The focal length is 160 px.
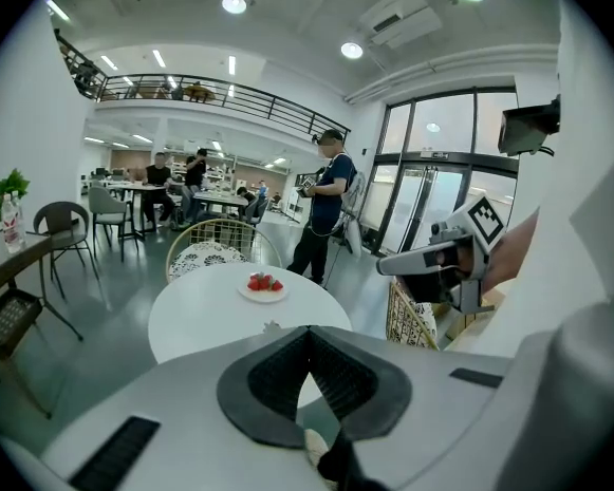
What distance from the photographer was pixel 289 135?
403.3 centimetres

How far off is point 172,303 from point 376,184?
4.93 meters

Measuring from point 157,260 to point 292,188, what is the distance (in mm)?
5923

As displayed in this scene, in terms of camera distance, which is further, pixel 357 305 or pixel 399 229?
pixel 399 229

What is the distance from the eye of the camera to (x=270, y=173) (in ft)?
21.43

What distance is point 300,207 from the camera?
21.149 ft

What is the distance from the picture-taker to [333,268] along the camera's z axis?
8.828 feet

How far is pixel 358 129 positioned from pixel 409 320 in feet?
19.20

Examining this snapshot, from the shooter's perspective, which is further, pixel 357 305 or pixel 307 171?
pixel 307 171

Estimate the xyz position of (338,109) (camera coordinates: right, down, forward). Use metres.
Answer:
(1.066, -4.566, 4.359)

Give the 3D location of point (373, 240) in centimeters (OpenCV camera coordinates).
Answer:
(180.7, -14.8, 415.3)

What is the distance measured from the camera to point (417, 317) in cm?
38.7

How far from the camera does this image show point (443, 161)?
2.48 meters

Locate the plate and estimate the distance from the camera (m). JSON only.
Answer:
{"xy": [264, 293], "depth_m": 0.429}

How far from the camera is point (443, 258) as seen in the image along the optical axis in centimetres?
17.0

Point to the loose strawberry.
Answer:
(273, 325)

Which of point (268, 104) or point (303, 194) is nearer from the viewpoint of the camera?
point (303, 194)

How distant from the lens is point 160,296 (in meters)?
0.29

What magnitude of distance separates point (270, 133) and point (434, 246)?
4.90 m
